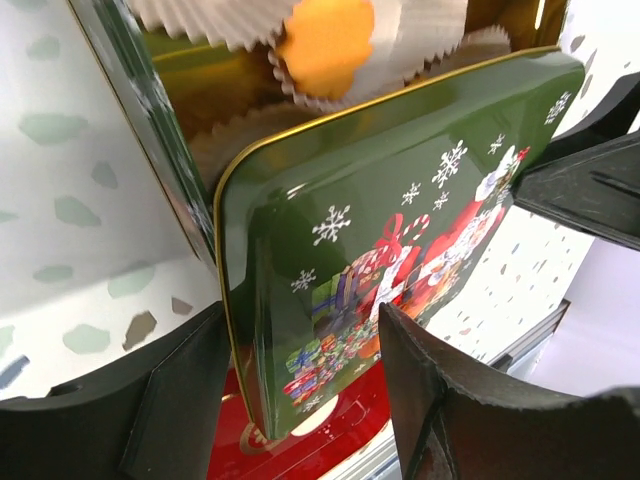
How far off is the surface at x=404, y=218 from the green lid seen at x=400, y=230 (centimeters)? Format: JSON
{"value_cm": 0.5}
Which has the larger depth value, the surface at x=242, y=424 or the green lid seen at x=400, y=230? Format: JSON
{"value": "surface at x=242, y=424"}
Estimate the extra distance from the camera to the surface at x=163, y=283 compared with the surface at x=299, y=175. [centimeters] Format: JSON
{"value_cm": 7.8}
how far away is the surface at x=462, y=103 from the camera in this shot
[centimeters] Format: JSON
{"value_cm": 11.8}
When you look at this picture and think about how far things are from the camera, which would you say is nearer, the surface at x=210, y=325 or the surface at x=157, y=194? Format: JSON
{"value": "surface at x=210, y=325"}
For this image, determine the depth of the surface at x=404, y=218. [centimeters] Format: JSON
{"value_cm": 12.8}
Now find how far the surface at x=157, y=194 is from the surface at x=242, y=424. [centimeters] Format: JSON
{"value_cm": 16.9}
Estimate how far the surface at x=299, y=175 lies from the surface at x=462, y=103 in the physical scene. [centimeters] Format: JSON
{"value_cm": 6.2}
